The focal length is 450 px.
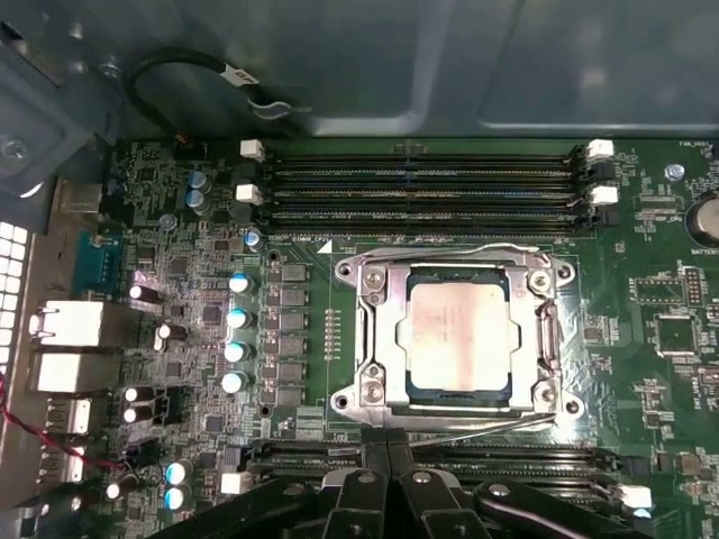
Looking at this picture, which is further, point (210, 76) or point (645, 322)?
point (645, 322)

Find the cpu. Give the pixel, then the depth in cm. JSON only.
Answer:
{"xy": [461, 338], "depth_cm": 18.0}

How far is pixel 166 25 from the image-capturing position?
5.63 inches

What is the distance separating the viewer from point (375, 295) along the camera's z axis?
18.8 cm

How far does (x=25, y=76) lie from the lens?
0.423 feet

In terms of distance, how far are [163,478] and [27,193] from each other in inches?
4.82

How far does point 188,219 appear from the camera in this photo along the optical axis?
203 millimetres

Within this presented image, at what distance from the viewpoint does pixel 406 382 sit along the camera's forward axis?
7.13 inches

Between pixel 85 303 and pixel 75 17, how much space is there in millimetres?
97

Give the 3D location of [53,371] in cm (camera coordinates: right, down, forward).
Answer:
(-11.3, 3.6, 16.4)

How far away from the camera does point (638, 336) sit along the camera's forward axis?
18.5 cm

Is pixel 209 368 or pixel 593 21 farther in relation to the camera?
pixel 209 368

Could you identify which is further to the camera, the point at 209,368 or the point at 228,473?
the point at 209,368

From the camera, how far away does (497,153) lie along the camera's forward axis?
201mm

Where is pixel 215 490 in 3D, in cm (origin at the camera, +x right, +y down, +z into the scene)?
(-5.8, 8.8, 18.0)

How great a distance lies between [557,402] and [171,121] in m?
0.20

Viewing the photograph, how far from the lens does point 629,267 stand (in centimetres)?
19.1

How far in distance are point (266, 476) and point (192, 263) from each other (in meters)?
0.10
